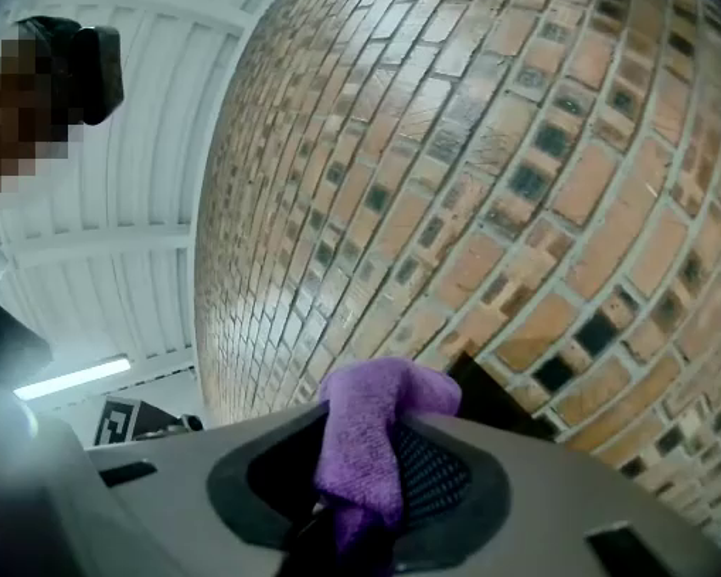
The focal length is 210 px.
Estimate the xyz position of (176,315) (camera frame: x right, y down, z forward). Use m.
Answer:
(-1.919, 0.261, 1.795)

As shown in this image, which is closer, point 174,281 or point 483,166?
point 483,166

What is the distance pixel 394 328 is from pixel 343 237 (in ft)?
0.629

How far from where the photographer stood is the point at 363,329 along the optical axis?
39.5 centimetres

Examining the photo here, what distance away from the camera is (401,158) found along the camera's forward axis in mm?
305

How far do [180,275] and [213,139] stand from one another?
1336 millimetres

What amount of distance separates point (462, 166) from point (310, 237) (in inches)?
12.70

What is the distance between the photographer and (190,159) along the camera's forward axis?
1.167m

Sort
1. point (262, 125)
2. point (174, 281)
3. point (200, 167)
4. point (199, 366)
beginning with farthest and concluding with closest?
point (199, 366) → point (174, 281) → point (200, 167) → point (262, 125)

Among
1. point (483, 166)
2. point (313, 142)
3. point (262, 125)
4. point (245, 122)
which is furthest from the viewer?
point (245, 122)

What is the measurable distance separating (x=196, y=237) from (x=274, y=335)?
3.512 feet

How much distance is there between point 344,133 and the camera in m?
0.364

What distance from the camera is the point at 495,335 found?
0.255 metres

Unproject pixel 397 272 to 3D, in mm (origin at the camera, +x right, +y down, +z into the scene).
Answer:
(59, -25, 338)

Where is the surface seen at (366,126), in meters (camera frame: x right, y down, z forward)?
(0.011, -0.290, 0.334)

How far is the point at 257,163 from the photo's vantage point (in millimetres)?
577

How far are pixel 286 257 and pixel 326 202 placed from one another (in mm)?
185

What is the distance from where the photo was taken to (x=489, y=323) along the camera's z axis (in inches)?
10.22

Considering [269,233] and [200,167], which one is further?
[200,167]

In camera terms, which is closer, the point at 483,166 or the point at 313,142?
the point at 483,166

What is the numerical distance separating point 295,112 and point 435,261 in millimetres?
512

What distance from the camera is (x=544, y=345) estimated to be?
8.50 inches

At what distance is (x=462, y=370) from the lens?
285mm
